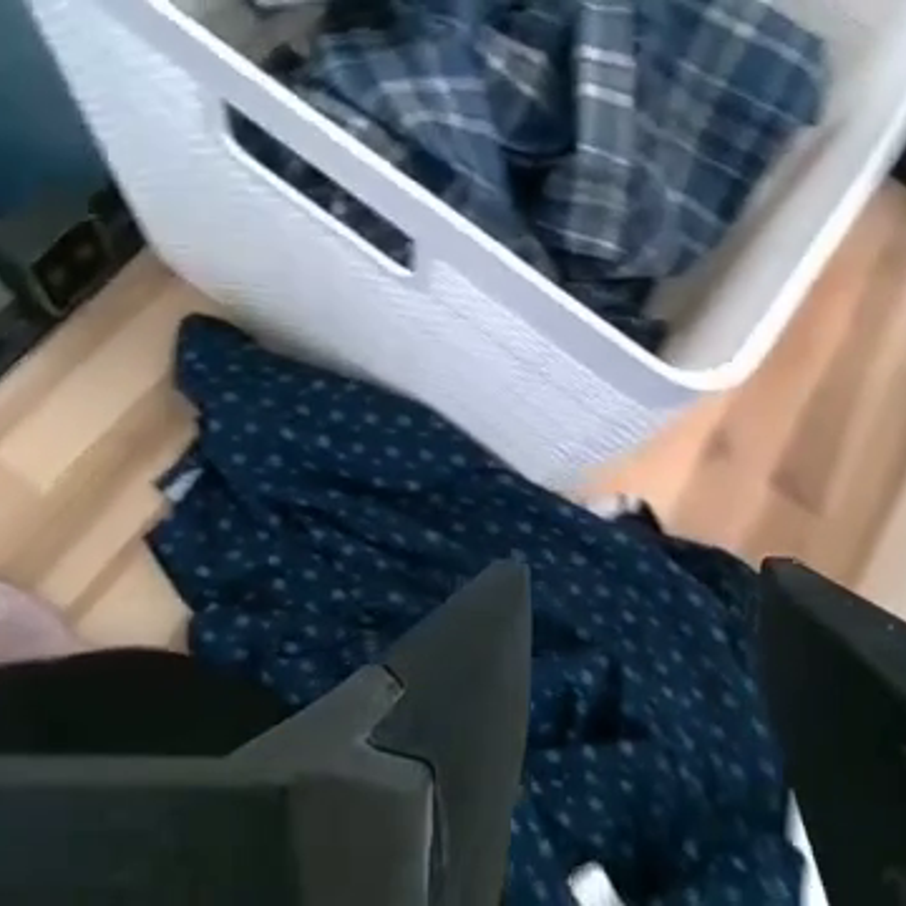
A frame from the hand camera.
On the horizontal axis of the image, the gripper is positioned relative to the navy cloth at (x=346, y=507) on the right.
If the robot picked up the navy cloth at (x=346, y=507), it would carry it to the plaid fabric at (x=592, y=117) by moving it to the right in the frame.
